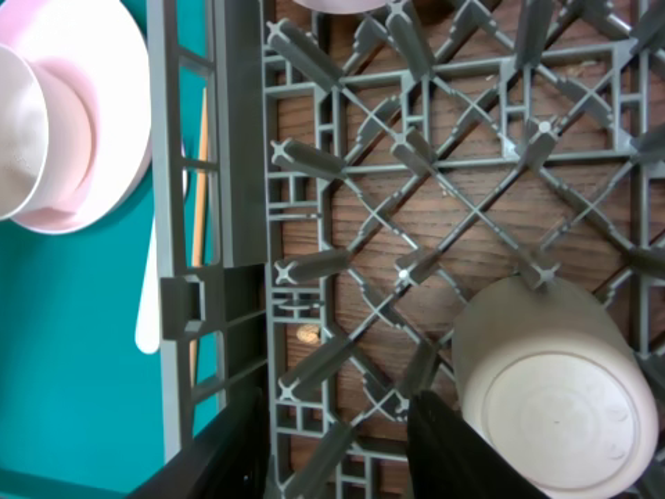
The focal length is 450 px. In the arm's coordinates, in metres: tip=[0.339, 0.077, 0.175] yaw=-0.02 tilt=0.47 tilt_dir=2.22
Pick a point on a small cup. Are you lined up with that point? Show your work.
Small cup: at (10, 115)
Going straight down, the gripper lands at: (429, 290)
Gap right in the image ≈ -0.327 m
Gap up in the image ≈ 0.120 m
Image right, in the arm's axes = (cos(yaw), sin(yaw)) = (cos(-0.02), sin(-0.02)) = (1.000, -0.020)
Image up, in the arm's axes = (-sin(yaw), cos(yaw)) = (0.020, 1.000)
Move = gap right × image right + gap up × image up = -0.327 × (1.000, -0.020) + 0.120 × (0.020, 1.000) = (-0.325, 0.127) m
New position = tip + move = (0.339, 0.077) + (-0.325, 0.127) = (0.014, 0.204) m
Distance to move = √((-0.325)² + 0.127²) = 0.349 m
Lined up (within 0.02 m)? 0.349 ≥ 0.02, so no
